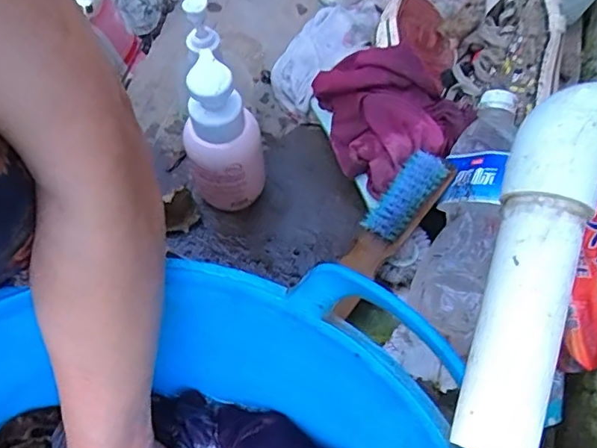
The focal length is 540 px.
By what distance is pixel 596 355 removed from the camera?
1.476 ft

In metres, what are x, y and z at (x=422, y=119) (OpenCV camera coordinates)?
(0.114, -0.096, 0.501)

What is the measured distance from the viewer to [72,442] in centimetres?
30.7

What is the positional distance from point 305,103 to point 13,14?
427 mm

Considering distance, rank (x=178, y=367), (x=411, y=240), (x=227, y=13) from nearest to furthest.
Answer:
(x=178, y=367), (x=411, y=240), (x=227, y=13)

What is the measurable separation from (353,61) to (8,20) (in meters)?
0.412

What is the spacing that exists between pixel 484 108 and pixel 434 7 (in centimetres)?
22.4

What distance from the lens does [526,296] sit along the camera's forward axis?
16.2 cm

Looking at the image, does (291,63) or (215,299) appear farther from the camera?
(291,63)

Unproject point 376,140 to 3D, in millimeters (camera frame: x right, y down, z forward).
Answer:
(73, -77, 508)

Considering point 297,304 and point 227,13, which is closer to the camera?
point 297,304

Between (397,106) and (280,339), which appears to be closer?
(280,339)

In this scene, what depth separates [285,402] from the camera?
14.88 inches

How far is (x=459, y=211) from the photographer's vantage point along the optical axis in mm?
477

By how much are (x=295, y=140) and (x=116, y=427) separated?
376 mm

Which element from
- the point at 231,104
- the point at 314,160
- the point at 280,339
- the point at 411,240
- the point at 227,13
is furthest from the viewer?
the point at 227,13

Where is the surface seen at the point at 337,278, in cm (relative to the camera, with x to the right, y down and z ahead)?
(1.9, 2.7, 26.8)

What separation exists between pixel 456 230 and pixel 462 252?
0.022 metres

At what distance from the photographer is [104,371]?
0.271m

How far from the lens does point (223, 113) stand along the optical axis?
0.445m

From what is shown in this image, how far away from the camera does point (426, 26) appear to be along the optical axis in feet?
2.068

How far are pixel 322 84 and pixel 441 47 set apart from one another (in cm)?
15.4

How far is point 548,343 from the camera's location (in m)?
0.158
